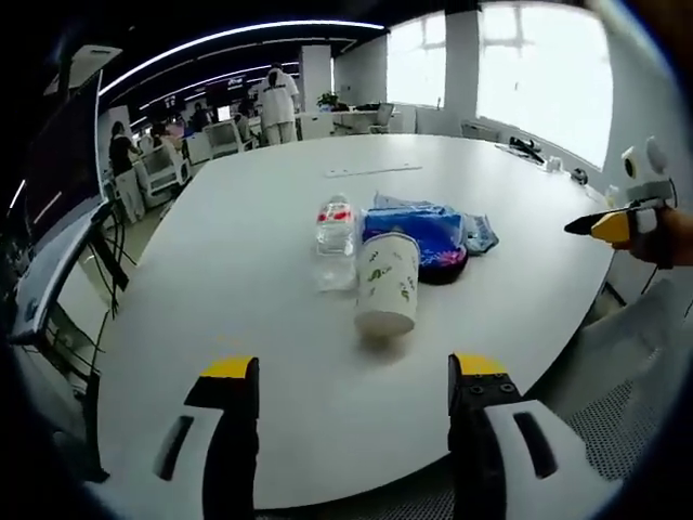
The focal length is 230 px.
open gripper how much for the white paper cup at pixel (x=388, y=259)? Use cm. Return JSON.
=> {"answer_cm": 5.2}
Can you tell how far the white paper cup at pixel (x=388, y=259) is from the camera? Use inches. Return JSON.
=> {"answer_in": 8.1}
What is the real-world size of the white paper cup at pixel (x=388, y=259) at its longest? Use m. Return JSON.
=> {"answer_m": 0.098}
